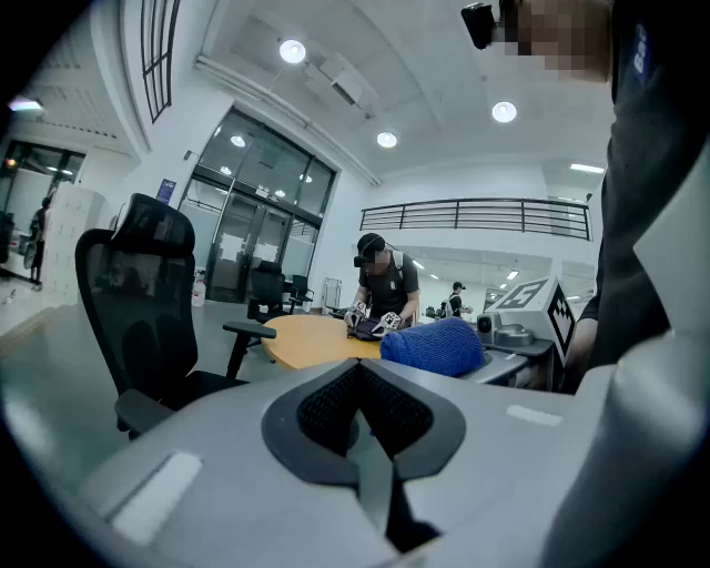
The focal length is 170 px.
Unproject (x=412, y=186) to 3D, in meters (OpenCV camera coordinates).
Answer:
(1.577, -2.728, 4.476)

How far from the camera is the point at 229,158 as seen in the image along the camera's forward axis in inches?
106.87

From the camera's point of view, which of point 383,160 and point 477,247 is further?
point 383,160

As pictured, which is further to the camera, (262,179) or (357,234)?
(357,234)

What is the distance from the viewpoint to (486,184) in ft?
10.30

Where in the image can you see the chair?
(139, 305)

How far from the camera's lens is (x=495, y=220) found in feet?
9.77

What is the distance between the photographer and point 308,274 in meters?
4.71

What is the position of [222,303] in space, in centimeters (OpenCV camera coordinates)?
(-296.8, 53.1, 305.6)

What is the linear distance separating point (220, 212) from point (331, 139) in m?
3.30

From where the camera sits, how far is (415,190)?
4382 millimetres

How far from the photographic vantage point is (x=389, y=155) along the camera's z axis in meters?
4.38

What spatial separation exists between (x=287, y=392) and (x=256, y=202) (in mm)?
4462

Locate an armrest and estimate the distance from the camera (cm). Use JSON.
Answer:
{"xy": [247, 328], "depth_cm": 62.7}

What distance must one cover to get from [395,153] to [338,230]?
2.89 m

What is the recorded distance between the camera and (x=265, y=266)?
2161mm

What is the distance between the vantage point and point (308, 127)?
3284 millimetres

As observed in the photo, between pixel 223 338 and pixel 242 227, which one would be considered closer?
pixel 223 338

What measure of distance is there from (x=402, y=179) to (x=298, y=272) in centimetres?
425.7
